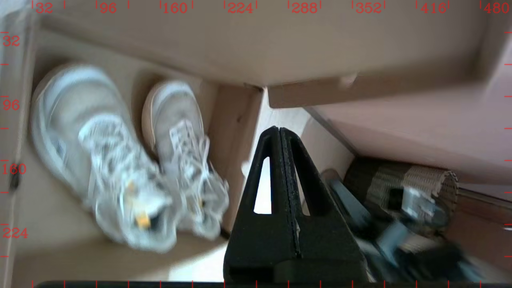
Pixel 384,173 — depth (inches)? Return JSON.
{"result_in": 41.3}
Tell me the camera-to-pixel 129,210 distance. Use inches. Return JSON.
{"result_in": 13.5}
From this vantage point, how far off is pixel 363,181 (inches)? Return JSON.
{"result_in": 42.8}
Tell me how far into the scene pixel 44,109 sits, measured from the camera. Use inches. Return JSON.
{"result_in": 11.8}
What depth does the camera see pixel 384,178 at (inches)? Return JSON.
{"result_in": 41.0}
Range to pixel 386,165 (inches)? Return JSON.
{"result_in": 41.8}
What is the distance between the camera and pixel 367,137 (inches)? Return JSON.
{"result_in": 32.6}
